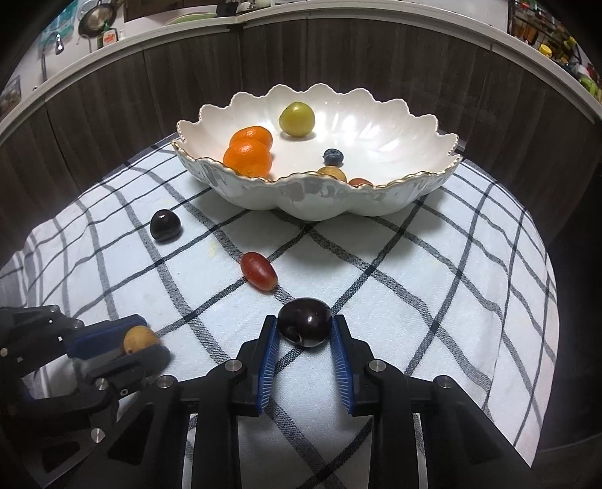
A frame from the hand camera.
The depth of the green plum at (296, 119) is 24.8 centimetres.
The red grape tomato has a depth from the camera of 14.0 centimetres.
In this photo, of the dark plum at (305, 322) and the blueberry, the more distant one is the blueberry.
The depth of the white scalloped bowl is 12.4 centimetres.
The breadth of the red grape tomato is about 1.8 centimetres.
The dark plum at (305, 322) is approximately 2.7 centimetres in width.
